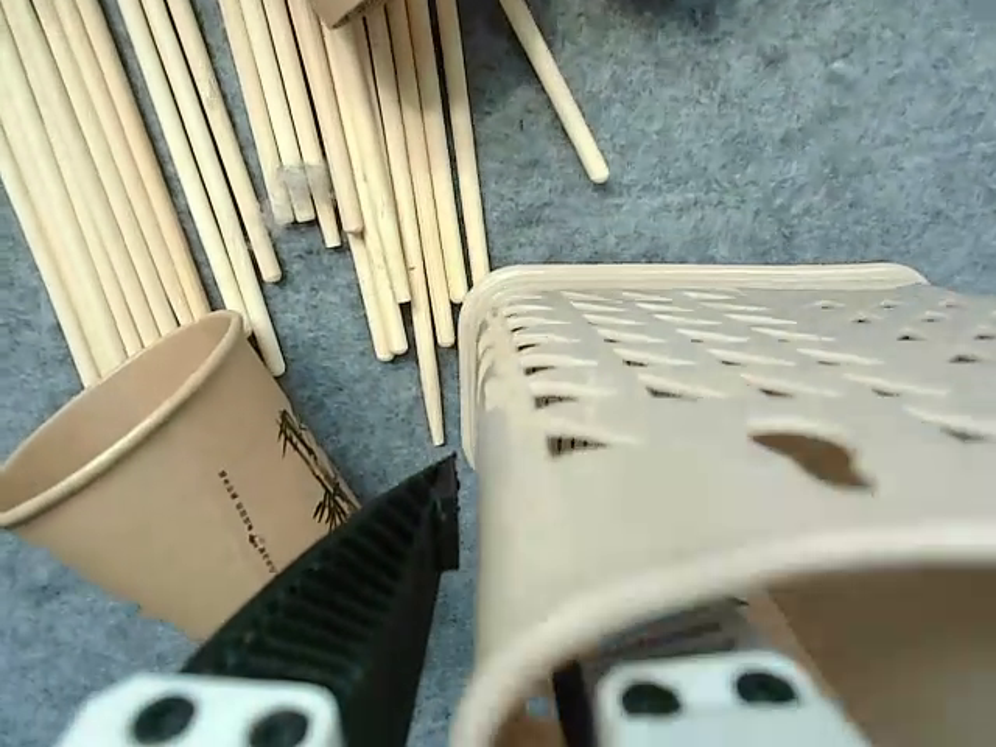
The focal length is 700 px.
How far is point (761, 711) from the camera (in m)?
0.072
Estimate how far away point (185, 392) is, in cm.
16.5
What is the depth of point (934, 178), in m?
0.207
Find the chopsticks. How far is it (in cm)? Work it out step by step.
Location: (142, 173)
Edges: (13, 204), (153, 153)
Apparent span = √((153 − 13)² + (204 − 153)²) = 149 px
Actual span ≈ 4.4 cm
Distance from the camera = focal length × actual span ÷ apparent span = 700 × 4.4 ÷ 149 = 20.7 cm
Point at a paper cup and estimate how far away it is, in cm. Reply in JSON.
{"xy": [173, 469], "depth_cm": 16.5}
